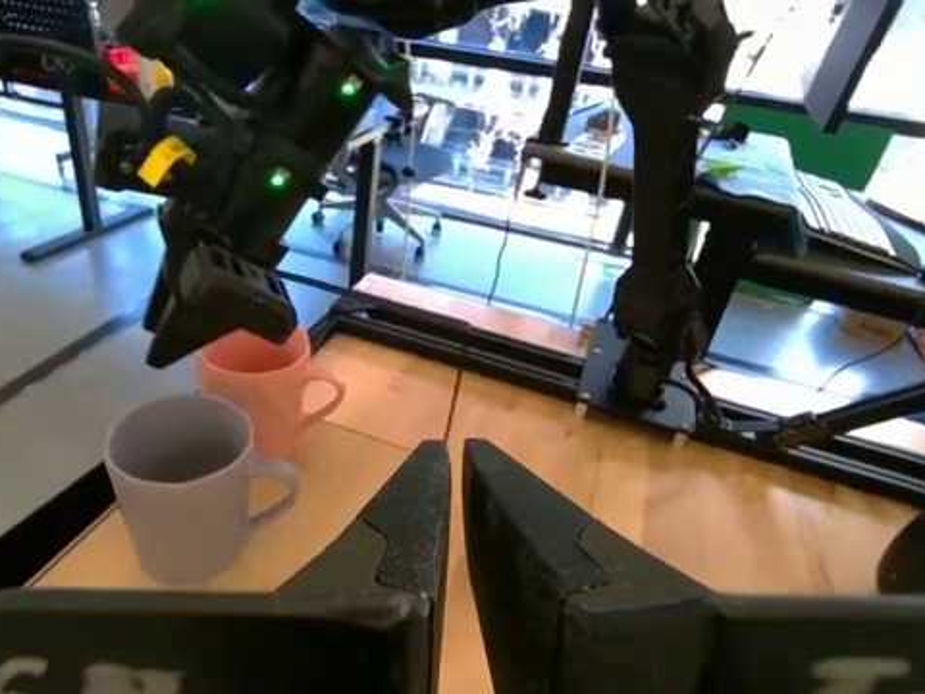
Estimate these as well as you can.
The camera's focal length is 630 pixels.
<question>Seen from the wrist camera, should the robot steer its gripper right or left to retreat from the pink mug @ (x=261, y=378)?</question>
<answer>right</answer>
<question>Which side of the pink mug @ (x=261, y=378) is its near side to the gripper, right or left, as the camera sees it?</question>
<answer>right</answer>
